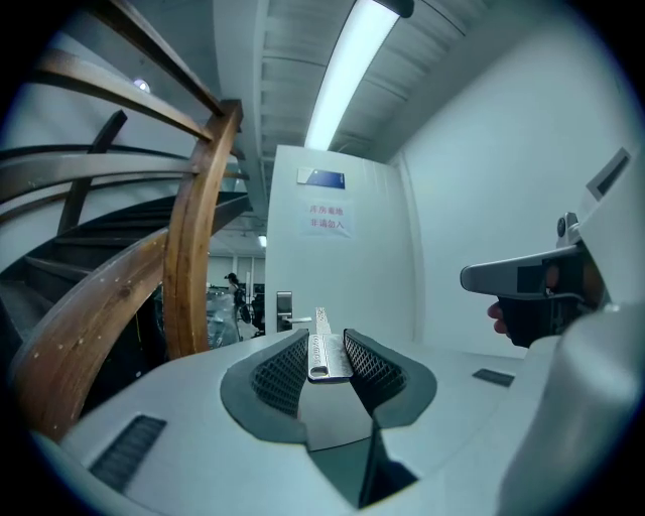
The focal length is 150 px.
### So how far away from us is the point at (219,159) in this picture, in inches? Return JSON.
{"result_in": 24.5}

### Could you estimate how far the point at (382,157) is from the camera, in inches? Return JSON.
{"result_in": 46.7}

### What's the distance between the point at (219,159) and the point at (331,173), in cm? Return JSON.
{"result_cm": 63.0}

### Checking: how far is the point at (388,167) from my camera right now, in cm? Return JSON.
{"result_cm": 97.9}

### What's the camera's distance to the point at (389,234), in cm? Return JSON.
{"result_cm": 88.5}

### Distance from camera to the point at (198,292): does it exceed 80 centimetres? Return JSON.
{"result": false}

